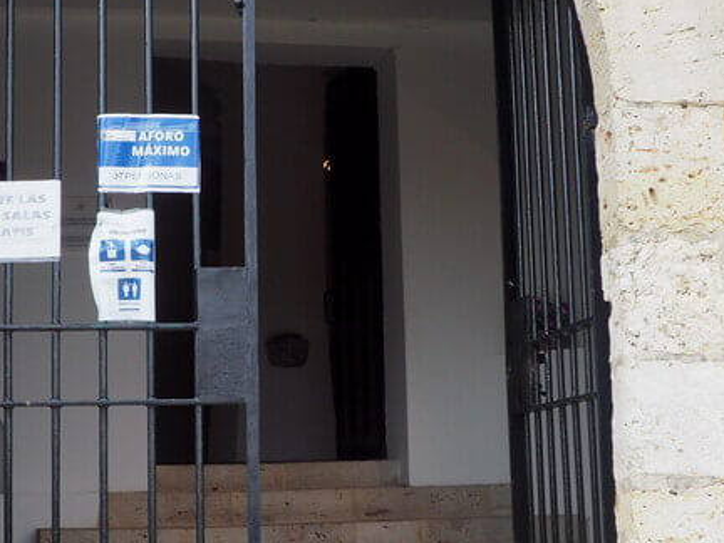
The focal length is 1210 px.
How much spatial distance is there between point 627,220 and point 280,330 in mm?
5400

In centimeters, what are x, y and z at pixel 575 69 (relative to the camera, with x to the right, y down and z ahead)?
(51, -48, 294)

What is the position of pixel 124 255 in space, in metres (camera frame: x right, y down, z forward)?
(-0.53, -0.04, 2.69)

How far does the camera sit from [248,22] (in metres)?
2.84

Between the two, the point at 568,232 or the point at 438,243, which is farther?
the point at 438,243

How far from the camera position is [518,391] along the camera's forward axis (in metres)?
3.41

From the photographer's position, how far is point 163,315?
753cm

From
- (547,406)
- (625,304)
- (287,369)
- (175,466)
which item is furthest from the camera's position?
(287,369)

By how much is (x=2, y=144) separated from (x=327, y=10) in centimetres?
174

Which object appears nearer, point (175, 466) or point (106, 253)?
point (106, 253)

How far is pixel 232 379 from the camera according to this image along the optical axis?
8.75 feet

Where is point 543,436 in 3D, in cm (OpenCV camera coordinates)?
(50, 45, 334)

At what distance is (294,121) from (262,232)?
0.78 m

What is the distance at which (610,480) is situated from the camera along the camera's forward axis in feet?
8.99

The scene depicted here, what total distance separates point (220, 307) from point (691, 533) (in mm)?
1117

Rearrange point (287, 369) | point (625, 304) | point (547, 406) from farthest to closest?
point (287, 369)
point (547, 406)
point (625, 304)

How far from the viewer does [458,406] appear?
6052 mm

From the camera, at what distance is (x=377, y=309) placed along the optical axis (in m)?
6.54

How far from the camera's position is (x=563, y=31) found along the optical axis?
9.97 ft

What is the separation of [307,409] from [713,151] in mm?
5361

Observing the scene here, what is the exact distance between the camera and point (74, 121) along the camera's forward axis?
18.9ft

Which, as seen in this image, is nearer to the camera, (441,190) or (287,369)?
(441,190)

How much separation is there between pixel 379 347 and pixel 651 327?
3.93 meters
